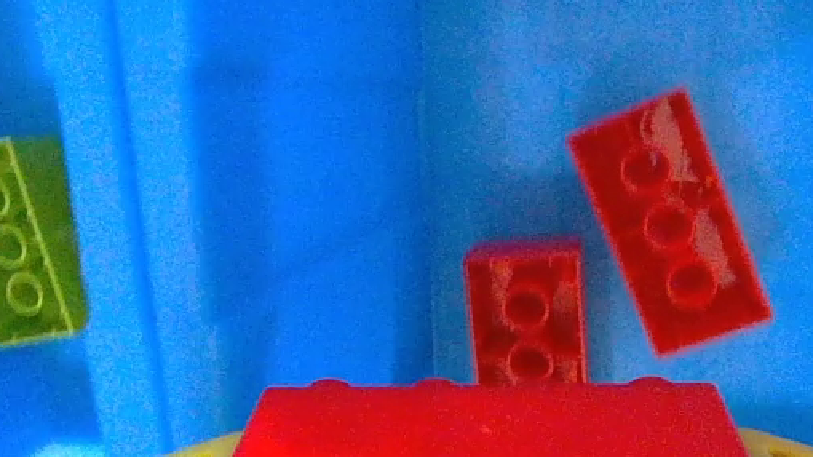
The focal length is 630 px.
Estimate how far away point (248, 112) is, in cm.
10.0
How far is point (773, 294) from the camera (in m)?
0.180
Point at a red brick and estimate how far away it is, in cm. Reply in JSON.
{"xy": [492, 446], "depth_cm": 7.8}
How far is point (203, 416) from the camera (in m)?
0.094
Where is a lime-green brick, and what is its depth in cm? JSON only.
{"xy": [26, 262], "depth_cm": 20.0}
